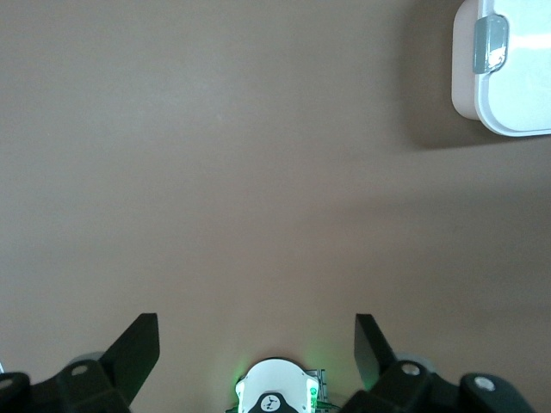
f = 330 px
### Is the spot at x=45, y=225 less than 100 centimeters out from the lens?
Yes

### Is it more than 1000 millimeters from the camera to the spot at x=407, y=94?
No

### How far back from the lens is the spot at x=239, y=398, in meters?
It's 0.712 meters away.

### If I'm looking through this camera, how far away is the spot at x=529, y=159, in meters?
Its depth is about 0.573 meters.

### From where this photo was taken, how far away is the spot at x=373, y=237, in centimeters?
The depth is 62.2 centimeters.

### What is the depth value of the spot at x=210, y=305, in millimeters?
That's 681 millimeters.

